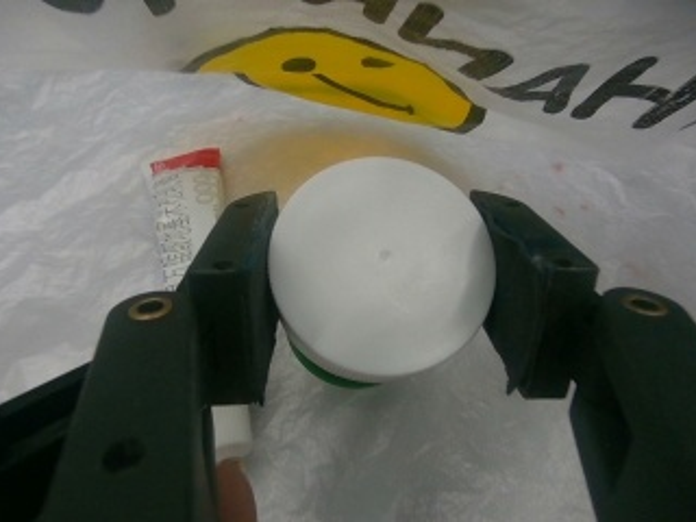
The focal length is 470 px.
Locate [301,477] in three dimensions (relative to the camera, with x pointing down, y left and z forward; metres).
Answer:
(0.060, 0.013, 0.131)

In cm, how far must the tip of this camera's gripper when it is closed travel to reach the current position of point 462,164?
11.9

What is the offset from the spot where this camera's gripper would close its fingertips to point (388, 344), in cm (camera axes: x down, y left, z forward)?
(1.8, -0.2, -3.0)

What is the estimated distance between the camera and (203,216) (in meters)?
0.172

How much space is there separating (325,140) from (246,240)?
0.492 ft

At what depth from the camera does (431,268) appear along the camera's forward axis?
80mm

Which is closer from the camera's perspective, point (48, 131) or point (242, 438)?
point (242, 438)

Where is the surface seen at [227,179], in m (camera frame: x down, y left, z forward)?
(-0.034, 0.051, 0.199)

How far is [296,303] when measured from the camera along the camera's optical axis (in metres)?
0.080

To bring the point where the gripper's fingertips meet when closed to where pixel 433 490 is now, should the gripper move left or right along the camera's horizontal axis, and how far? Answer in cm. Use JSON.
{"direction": "right", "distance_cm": 1.9}

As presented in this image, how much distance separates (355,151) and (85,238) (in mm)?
116

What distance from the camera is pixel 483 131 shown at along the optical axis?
226 millimetres

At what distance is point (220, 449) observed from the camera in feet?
0.414

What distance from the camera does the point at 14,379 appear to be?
0.142 meters

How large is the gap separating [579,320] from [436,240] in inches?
1.03

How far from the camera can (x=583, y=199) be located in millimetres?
201

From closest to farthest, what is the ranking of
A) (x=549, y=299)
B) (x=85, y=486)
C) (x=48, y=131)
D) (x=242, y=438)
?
1. (x=85, y=486)
2. (x=549, y=299)
3. (x=242, y=438)
4. (x=48, y=131)

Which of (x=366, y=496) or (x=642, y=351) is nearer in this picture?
(x=642, y=351)

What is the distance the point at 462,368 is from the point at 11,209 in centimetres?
17.9

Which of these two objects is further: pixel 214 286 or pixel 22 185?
pixel 22 185

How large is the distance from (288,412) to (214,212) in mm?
78

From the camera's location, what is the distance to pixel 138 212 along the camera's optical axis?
0.186 metres

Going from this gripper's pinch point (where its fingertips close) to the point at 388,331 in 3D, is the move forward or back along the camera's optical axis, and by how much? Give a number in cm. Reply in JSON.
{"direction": "back", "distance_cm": 3.0}

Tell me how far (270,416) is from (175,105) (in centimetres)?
16.1

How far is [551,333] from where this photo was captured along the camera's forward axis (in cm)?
6.8

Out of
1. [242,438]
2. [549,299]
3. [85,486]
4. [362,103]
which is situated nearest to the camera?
[85,486]

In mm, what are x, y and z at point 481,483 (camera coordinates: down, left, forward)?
(63, -38, 132)
